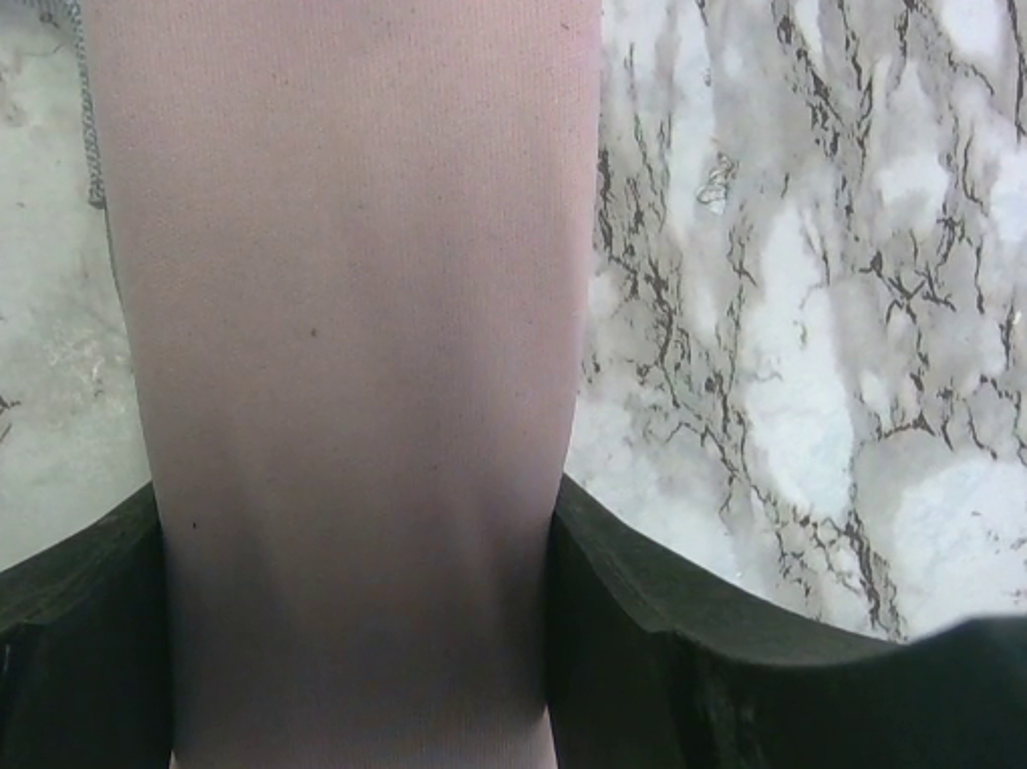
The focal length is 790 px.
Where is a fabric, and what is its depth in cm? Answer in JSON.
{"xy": [343, 83], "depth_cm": 9.6}
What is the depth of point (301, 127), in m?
0.10
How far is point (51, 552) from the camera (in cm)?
10.1
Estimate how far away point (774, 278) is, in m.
0.17
